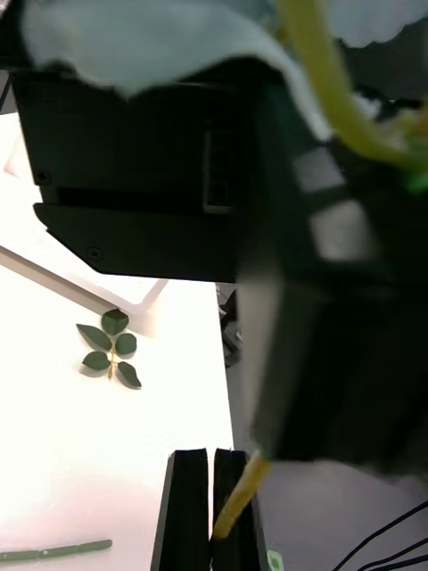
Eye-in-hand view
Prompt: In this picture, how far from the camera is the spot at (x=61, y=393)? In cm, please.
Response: roughly 40.3 centimetres

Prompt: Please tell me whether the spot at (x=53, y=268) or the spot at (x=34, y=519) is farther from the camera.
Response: the spot at (x=53, y=268)

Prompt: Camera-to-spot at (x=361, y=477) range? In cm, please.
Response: roughly 206.7 centimetres

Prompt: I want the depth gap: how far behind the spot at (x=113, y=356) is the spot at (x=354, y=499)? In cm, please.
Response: roughly 137.3 centimetres

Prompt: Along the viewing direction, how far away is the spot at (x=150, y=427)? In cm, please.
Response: roughly 44.4 centimetres

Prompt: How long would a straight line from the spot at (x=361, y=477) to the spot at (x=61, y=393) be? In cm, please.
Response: roughly 222.5 centimetres

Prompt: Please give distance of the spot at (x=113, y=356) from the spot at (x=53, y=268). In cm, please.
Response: roughly 16.2 centimetres

